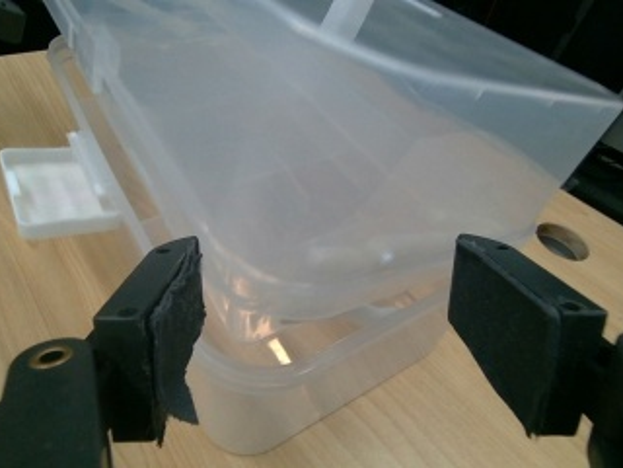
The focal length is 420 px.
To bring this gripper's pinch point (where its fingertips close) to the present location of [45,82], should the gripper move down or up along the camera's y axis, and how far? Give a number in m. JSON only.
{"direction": "up", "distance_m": 0.177}

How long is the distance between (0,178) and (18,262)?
0.102 meters

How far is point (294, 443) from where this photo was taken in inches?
9.24

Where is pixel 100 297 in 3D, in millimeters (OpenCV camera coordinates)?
(-143, 43, 278)

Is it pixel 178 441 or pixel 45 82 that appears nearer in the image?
pixel 178 441

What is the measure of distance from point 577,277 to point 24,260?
1.455 ft

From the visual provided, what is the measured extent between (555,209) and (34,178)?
46.1 cm

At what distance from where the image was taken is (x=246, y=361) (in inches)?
10.30

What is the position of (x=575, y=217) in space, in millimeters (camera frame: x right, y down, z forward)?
(269, -17, 442)

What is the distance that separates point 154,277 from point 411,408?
0.746 feet

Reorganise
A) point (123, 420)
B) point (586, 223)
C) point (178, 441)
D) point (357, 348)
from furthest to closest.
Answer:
point (586, 223) → point (178, 441) → point (357, 348) → point (123, 420)

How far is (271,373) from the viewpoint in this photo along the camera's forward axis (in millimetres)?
160

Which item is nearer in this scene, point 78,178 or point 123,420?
point 123,420

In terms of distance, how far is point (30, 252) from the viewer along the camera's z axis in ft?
0.961

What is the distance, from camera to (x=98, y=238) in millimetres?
312

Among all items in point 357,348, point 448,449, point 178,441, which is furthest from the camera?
point 448,449

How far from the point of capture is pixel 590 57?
1698 millimetres

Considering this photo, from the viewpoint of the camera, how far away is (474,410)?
26.8 centimetres

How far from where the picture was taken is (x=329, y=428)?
245 mm

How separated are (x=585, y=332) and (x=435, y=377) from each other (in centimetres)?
22.9

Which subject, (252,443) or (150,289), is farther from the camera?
(252,443)

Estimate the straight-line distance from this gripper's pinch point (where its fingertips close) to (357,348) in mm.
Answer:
75

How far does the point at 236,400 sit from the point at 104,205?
121 mm

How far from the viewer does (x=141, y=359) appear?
0.216 feet

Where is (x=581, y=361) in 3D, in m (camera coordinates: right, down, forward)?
(0.043, 0.021, 0.070)

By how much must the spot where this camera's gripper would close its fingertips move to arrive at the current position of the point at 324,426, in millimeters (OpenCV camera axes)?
(3, 103, 132)

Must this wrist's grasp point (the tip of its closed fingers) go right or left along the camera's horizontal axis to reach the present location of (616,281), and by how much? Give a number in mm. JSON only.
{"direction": "right", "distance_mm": 263}
